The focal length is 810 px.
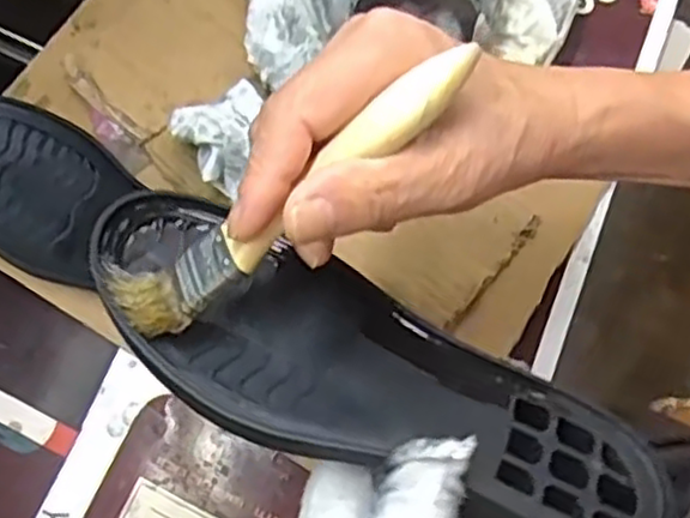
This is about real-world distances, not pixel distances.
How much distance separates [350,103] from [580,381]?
44.44 inches

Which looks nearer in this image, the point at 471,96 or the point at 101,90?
the point at 471,96

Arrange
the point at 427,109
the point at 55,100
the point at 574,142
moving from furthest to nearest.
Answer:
the point at 55,100 → the point at 574,142 → the point at 427,109

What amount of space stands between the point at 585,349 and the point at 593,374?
41 millimetres

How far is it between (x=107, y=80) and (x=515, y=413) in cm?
30.2

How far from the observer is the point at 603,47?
1.618ft

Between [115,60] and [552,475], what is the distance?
332 millimetres

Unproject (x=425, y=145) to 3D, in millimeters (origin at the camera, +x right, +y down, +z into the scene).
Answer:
(25, -35, 249)

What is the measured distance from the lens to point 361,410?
0.27m

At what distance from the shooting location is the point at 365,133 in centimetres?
24.5

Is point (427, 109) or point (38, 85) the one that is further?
point (38, 85)

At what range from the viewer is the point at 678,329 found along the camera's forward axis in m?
1.27

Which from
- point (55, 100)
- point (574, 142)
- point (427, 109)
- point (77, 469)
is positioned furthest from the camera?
point (55, 100)

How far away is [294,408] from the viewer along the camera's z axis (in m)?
0.26

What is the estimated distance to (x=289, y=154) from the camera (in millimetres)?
242

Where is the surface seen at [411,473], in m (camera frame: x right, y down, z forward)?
(0.019, 0.063, 0.238)

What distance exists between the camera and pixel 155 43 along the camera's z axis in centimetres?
46.3

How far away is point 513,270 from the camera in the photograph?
429 millimetres

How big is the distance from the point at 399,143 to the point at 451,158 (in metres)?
0.02

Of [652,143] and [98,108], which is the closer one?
[652,143]

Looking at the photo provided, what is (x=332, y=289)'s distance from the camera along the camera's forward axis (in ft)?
0.98

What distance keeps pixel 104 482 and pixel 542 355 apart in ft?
0.80

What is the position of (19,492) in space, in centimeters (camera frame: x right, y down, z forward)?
(-16.7, 12.0, 40.8)
